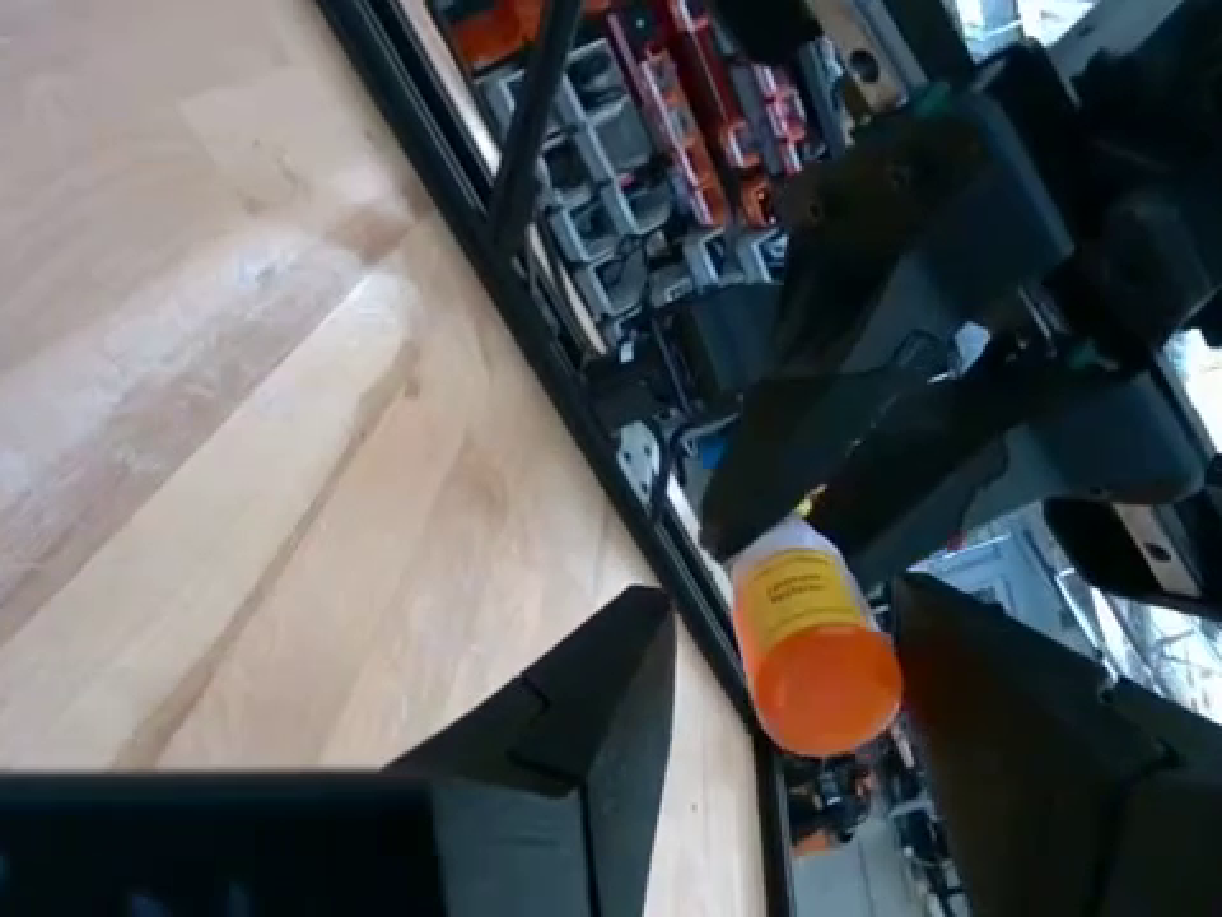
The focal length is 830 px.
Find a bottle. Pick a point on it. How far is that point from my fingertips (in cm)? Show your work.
Where the fingertips would meet: at (787, 604), depth ≈ 10.9 cm
Bottle: at (818, 658), depth ≈ 9.9 cm
Ahead = object depth − fingertip depth = 9.9 − 10.9 = -1.0 cm
Right of the fingertips ≈ 0.3 cm
Down from the fingertips ≈ 0.5 cm
Distance = √(ahead² + right² + down²) = √((-1.0)² + 0.3² + 0.5²) = 1.2 cm
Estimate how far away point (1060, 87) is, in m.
0.128
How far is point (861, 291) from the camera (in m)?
0.137
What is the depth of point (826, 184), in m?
0.147
